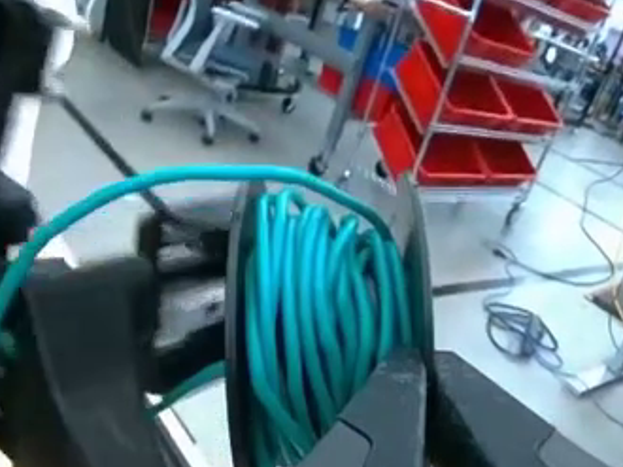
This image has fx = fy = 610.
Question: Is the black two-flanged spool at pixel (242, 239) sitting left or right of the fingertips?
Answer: left

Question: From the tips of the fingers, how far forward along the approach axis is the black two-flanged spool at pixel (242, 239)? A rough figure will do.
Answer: about 2 cm

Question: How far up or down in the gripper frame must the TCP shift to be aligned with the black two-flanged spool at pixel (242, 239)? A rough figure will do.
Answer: 2 cm up

